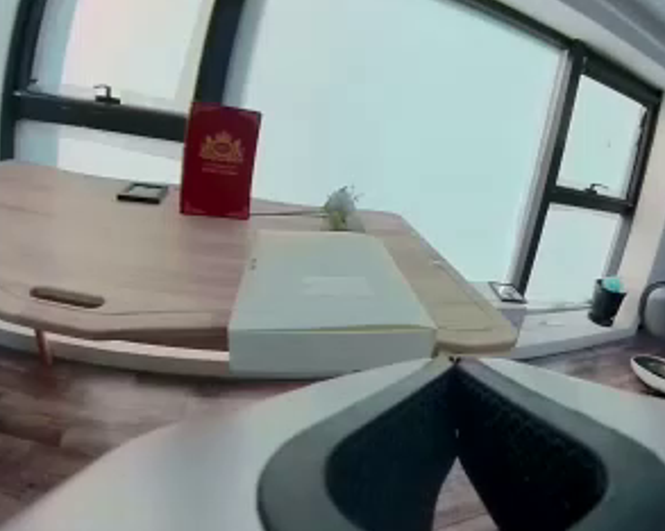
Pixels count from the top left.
### Which object has the greater depth, the spot at pixel [457, 23] or the folder at [323, 291]? Answer in a sentence.
That would be the spot at pixel [457, 23].

### Could you work out the distance between the folder at [323, 291] and the spot at pixel [386, 355]? Answer in a sentence.
My estimate is 12 centimeters.

### Which one is more in the foreground, the spot at pixel [604, 125] or the spot at pixel [386, 355]? Tell me briefly.
Closer: the spot at pixel [386, 355]

### How far is the spot at pixel [296, 271] from where the picture was taken? Tell me briefly.
Roughly 52 centimeters from the viewpoint.

### Estimate how far the spot at pixel [296, 271] lies from the spot at pixel [414, 212] in the physical scene. Answer in a sentence.
The distance is about 119 centimeters.

